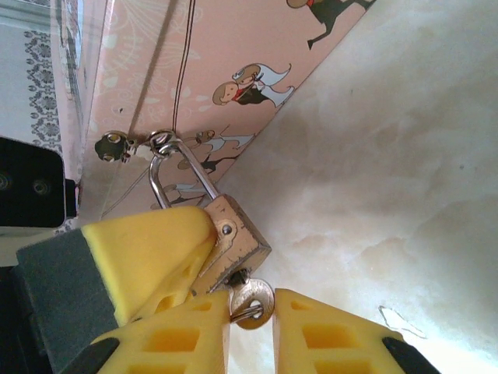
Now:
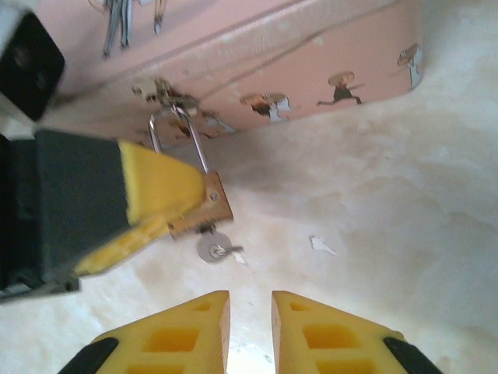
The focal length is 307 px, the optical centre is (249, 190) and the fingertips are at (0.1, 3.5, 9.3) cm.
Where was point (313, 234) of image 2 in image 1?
[383, 302]
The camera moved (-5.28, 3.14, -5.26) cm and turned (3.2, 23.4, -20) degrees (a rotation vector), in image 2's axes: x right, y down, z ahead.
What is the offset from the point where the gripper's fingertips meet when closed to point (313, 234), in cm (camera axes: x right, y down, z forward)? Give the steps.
In image 1: (383, 302)
Lens distortion: small
Corrected for the turn = (383, 302) rotated by (-3.2, -23.4, 20) degrees = (207, 331)
Parallax in x = 207 - 313 = -106 px
Pixels from centre = 207 - 249 = -42 px
Depth = (focal length * move right - pixels from centre * move ahead) / parallax = (307 * (-5.28) - (-42) * (-5.26)) / (-106) = (-1620.96 - 220.92) / (-106) = -1841.88 / (-106) = 17.4 cm
Right of the camera = (x - centre x) * depth / focal length = (313 - 249) * 17.4 / 307 = 3.6 cm
Down from the camera = (y - centre y) * depth / focal length = (234 - 190) * 17.4 / 307 = 2.5 cm
Offset = (right, down, depth) - fingertips = (3.6, 2.5, 17.4) - (0.1, 3.5, 9.3) = (3.5, -1.0, 8.1) cm
Would the fingertips close on that exact spot? no
